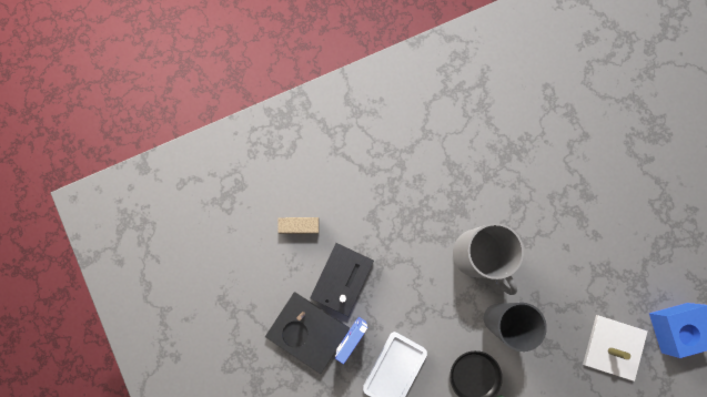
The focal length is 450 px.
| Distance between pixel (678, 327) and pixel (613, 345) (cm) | 9.9 centimetres |
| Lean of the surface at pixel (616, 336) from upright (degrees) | 90 degrees |
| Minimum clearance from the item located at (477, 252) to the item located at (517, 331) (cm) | 1.2 centimetres |
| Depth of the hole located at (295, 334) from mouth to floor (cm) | 0.8 centimetres |
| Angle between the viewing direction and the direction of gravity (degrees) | 9 degrees |
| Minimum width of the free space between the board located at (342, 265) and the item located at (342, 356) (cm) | 1.5 centimetres |
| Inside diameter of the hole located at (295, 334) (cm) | 4.3 centimetres |
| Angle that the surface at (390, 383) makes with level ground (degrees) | 0 degrees |
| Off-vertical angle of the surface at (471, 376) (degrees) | 90 degrees |
